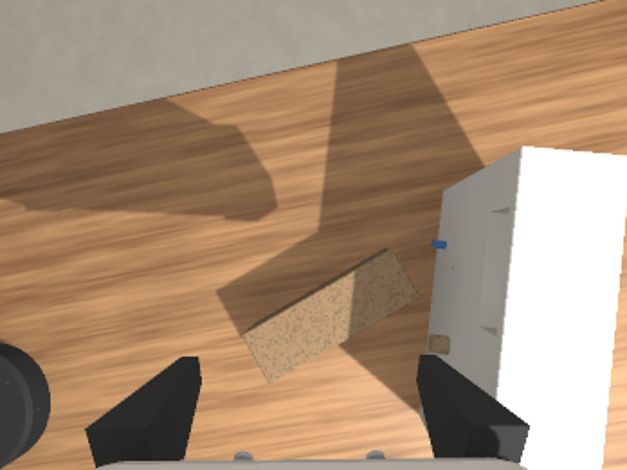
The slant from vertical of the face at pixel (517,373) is 90°.
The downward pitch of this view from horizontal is 85°.
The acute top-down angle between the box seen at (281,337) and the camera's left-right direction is 30°.
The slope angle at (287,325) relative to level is 0°.
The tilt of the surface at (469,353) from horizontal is 90°.
